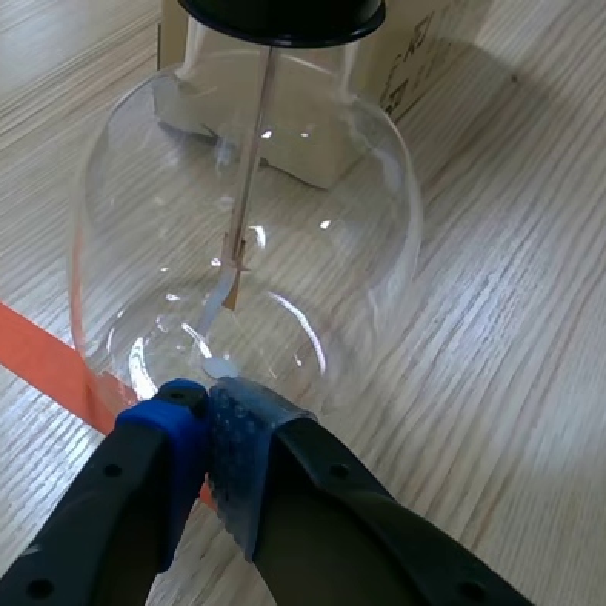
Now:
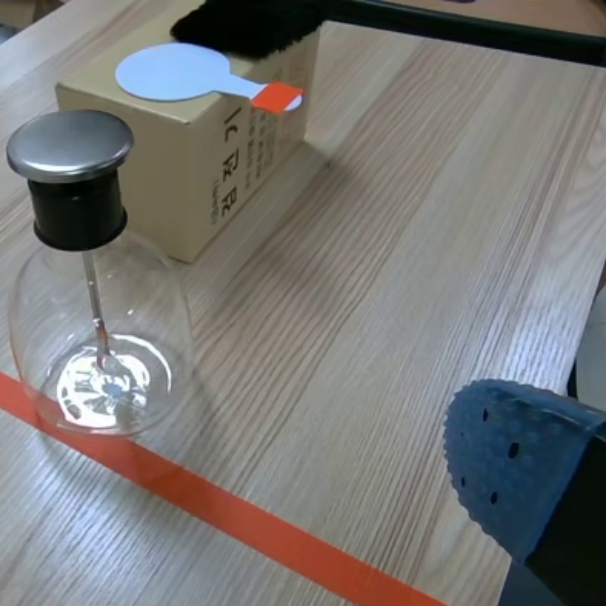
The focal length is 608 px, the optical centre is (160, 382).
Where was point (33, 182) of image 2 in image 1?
out of view
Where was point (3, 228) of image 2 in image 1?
[44, 106]
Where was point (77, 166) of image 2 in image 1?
out of view
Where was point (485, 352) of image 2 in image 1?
out of view
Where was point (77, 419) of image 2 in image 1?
hidden
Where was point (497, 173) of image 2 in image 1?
out of view
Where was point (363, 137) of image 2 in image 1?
[560, 48]
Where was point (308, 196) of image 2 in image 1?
[494, 114]
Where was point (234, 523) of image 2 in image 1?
out of view
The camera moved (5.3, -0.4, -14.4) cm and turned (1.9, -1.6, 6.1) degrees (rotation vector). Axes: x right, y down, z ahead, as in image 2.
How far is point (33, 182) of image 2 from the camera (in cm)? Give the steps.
Match in image 1: out of view, so can't triangulate
Depth ≈ 23.4 cm
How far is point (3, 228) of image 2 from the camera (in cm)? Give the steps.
Match in image 1: (44, 106)
Lens distortion: small
Corrected for the turn = (44, 106) rotated by (-1.9, 1.6, -6.1) degrees = (36, 144)
Disparity in y = 144 − 228 = -84 px
Pixels from centre = 144 − 382 = -238 px
Depth = (focal length × move down − pixels from centre × move ahead) ÷ disparity = (608 × (-0.4) − (-238) × (-14.4)) ÷ (-84) = (-243.2 − 3427.2) ÷ (-84) = -3670.4 ÷ (-84) = 43.7 cm
